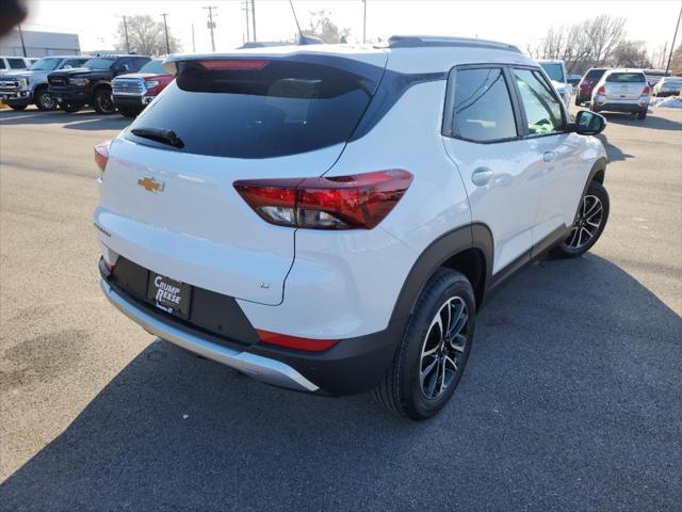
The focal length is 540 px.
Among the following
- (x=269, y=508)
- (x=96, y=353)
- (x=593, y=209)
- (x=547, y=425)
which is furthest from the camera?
(x=593, y=209)

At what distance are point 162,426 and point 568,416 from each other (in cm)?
211

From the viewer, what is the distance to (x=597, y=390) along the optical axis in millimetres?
3051

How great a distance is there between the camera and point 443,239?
8.06 ft

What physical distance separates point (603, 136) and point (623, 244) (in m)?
9.71

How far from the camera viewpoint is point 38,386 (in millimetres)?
3014

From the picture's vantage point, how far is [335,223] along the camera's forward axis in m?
2.04

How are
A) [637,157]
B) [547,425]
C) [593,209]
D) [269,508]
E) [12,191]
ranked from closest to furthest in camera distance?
[269,508], [547,425], [593,209], [12,191], [637,157]

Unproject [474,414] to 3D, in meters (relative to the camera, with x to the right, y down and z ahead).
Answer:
(0.71, 0.84, 2.85)

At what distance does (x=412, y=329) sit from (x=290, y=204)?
85 cm

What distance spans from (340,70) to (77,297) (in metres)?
2.95

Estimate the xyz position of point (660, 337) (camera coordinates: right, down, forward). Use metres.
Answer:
(2.16, 0.55, 3.63)

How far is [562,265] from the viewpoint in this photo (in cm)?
496

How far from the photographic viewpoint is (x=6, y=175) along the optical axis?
8.37 metres

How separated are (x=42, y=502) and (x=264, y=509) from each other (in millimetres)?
939

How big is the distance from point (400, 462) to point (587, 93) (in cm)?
2343

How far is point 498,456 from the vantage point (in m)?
2.55

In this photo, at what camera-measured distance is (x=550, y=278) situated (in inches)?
183

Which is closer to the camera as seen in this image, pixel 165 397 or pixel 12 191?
pixel 165 397

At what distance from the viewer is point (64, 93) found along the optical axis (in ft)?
57.4

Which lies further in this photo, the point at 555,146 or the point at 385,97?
the point at 555,146

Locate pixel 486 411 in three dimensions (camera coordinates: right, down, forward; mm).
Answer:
(778, 829, 2873)

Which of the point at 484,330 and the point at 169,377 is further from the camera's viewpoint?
the point at 484,330
